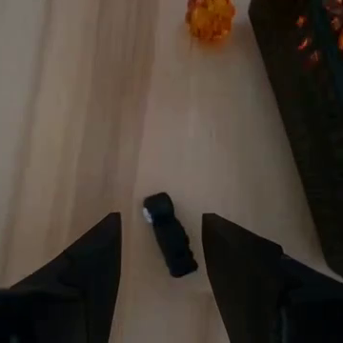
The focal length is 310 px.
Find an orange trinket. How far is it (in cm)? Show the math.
Position in the image: (210, 17)
Edge pixels: (186, 22), (232, 22)
Size in the image = 232 - 186 = 46 px
True size ≈ 2.1 cm
Depth = focal length * true size / size in the image = 310 * 2.1 / 46 = 14.2 cm
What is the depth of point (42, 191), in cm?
13.5
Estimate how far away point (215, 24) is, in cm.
14.2
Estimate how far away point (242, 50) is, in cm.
15.1
